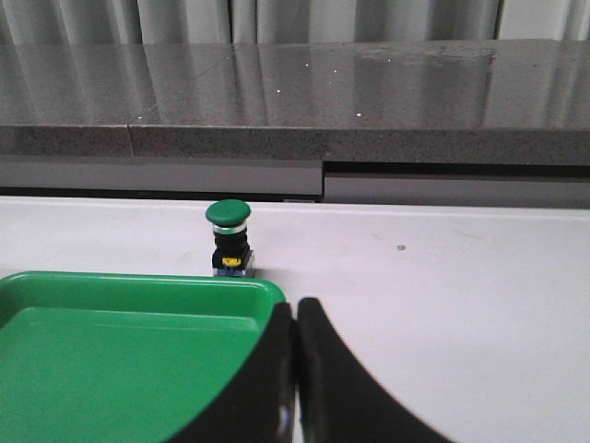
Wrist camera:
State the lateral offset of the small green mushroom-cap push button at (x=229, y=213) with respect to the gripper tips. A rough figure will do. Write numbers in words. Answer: fifty-eight millimetres left
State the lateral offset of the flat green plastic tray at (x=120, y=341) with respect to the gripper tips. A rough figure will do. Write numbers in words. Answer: one hundred thirty-nine millimetres left
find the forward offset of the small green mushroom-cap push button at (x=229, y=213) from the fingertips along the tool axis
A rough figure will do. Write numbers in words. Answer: two hundred fifty-seven millimetres
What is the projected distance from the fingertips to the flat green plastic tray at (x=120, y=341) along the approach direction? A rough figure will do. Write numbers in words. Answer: two hundred one millimetres
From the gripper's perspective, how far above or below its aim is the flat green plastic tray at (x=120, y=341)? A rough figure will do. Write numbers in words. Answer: one hundred fifty millimetres down
